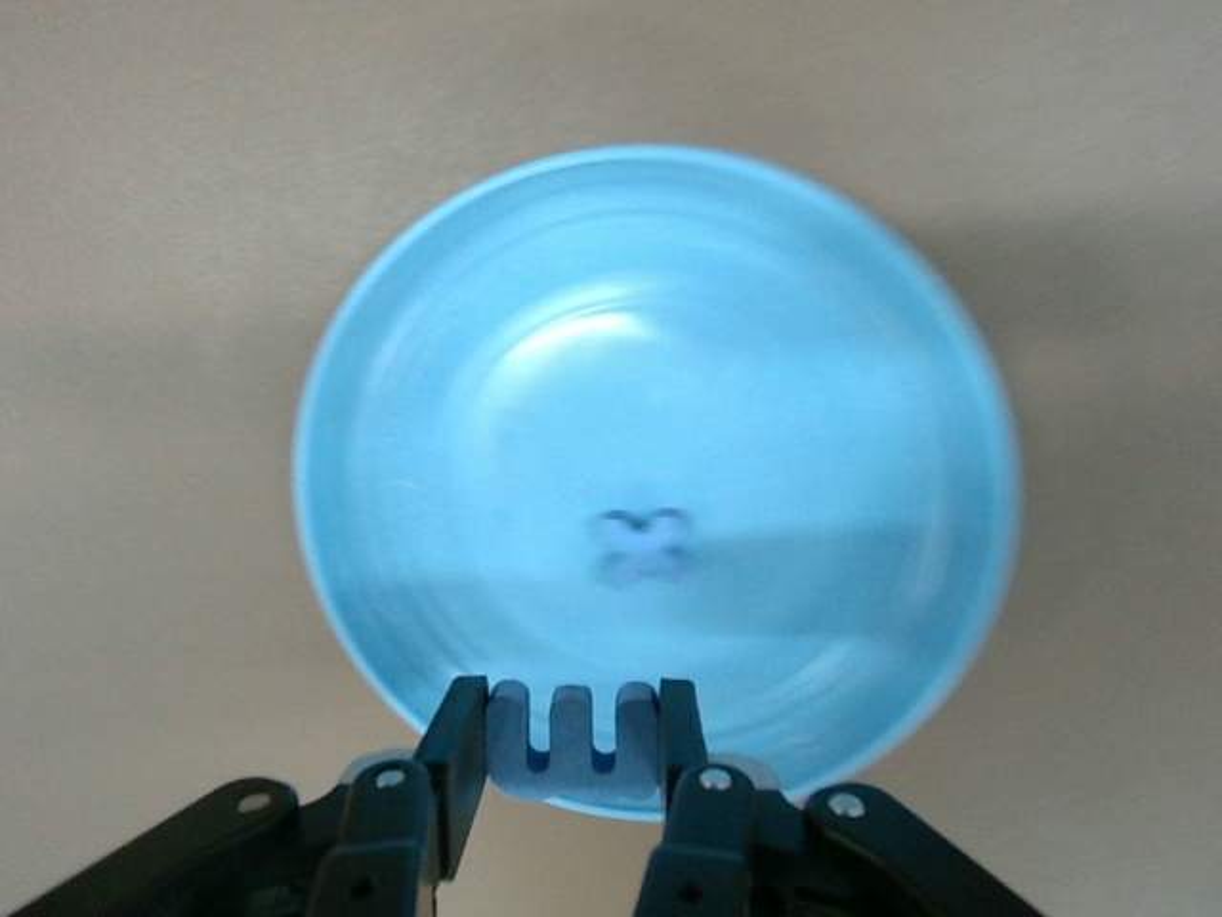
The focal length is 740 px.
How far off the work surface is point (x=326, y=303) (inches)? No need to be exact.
Approximately 0 in.
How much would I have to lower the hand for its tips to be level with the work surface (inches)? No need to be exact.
Approximately 3 in.
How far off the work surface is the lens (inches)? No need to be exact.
Approximately 9 in.
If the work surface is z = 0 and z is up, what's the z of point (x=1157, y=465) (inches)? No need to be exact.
Approximately 0 in.
